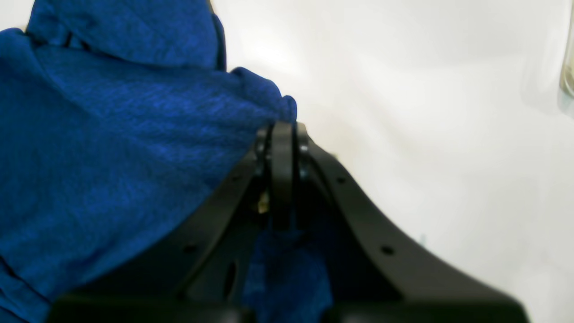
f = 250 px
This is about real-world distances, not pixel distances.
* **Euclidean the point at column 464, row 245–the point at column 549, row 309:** 9.9 centimetres.
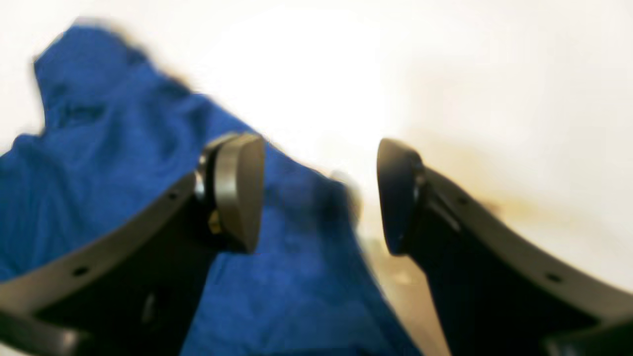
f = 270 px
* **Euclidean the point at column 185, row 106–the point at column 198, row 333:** 20.0 centimetres.
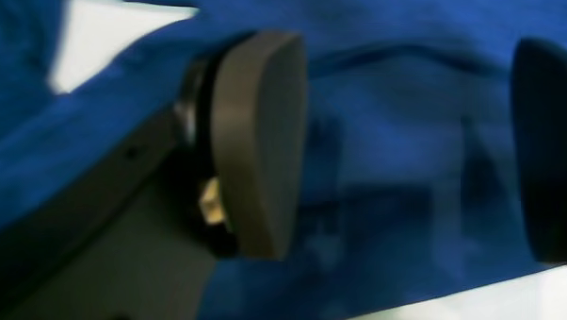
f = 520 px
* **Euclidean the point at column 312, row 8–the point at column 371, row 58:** 3.0 centimetres.
